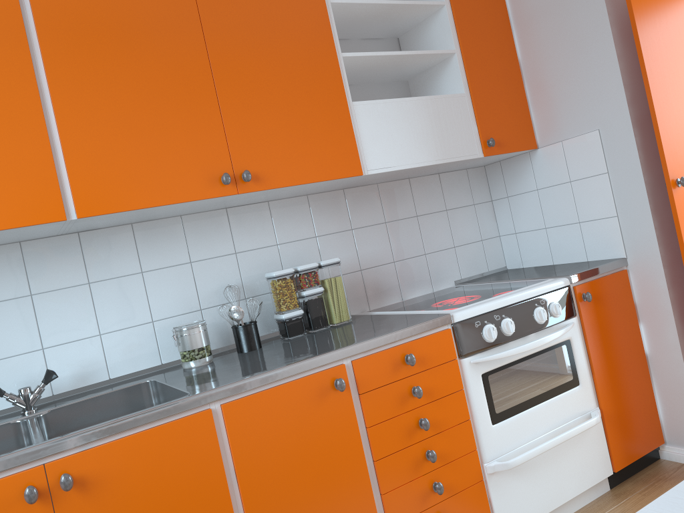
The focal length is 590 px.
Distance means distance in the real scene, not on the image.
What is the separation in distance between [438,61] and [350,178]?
0.79 metres

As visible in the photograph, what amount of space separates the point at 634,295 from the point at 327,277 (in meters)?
1.30

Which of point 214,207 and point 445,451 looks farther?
point 214,207

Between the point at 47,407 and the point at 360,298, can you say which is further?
the point at 360,298

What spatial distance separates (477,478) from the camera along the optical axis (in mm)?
1984

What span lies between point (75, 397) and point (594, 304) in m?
1.96

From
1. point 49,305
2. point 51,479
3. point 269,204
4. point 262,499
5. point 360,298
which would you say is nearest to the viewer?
point 51,479

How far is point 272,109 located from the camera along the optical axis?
2.11 meters

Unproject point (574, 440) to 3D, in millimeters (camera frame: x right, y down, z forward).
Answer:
(937, 715, 2220)

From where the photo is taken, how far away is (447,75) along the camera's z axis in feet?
8.68

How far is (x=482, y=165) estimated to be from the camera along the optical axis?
9.86 ft

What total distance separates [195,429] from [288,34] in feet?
4.67

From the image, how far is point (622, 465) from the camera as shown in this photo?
233 centimetres

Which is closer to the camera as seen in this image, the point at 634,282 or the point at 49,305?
the point at 49,305

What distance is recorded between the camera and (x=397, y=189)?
2.78 meters

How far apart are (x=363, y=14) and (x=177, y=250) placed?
1246 mm

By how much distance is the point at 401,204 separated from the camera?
279 cm

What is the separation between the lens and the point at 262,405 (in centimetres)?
165

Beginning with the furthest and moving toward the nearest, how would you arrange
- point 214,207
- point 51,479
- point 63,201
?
point 214,207 > point 63,201 > point 51,479

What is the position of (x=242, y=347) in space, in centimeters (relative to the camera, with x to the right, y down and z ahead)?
(-29, 35, 213)

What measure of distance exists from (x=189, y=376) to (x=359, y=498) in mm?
643

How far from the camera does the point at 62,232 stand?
6.57 ft

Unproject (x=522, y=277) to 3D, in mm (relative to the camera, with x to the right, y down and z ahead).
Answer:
(861, 120, 2568)
